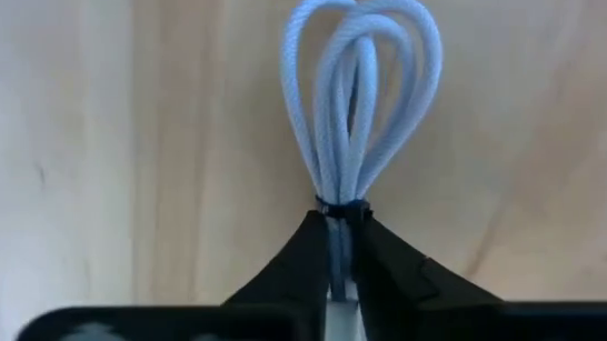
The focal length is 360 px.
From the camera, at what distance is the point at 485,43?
0.279 ft

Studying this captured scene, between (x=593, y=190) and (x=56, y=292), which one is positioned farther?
(x=56, y=292)

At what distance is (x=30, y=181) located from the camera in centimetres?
12.9

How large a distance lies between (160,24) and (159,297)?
0.095 metres

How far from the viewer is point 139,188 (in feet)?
0.392

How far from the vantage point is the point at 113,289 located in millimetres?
138

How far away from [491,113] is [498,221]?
0.100 feet

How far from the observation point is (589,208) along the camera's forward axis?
9.2 cm

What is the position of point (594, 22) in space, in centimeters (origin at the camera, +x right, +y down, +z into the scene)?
(6.6, -3.3, 7.9)

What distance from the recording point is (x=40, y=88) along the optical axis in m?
0.114

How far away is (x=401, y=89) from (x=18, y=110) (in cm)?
12.1

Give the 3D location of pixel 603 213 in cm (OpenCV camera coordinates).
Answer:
(7.9, 1.1, 9.2)

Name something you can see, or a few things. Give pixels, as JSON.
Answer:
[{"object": "pale blue-white coiled cable", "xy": [360, 78]}]

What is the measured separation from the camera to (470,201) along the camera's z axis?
0.323 feet

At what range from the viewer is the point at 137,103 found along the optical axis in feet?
0.358

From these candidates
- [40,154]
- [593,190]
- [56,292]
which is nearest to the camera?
[593,190]

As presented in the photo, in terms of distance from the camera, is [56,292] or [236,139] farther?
[56,292]

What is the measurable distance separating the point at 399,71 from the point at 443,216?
42 millimetres
